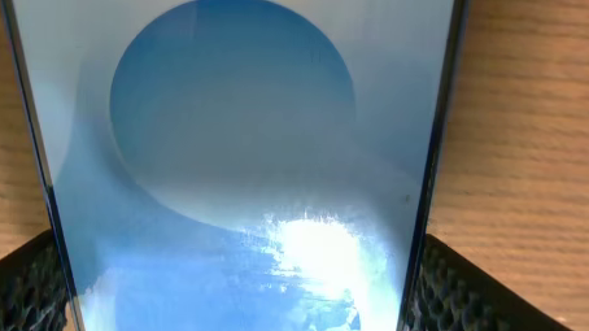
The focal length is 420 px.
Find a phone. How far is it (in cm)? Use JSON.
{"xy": [232, 3], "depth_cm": 7.3}
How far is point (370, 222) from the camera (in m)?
0.089
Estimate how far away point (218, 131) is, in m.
0.081
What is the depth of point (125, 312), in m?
0.097
